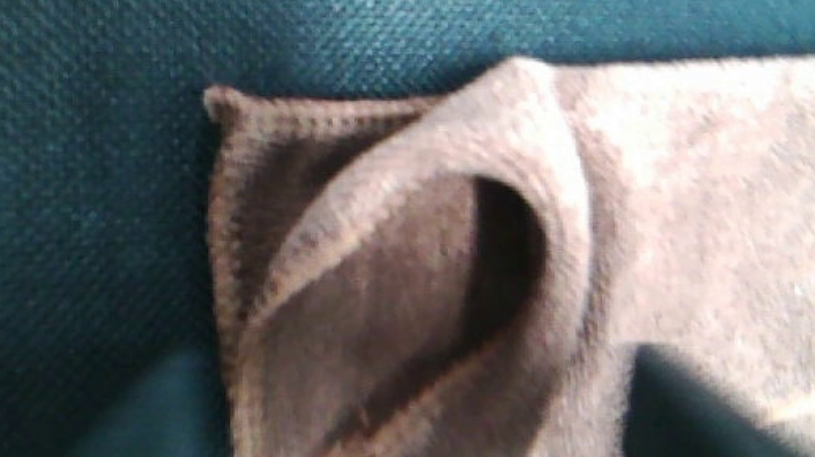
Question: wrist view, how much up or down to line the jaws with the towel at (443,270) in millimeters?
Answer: up: 17 mm

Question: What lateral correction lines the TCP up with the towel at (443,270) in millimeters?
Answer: right: 6 mm

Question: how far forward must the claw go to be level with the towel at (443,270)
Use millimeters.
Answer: 11 mm

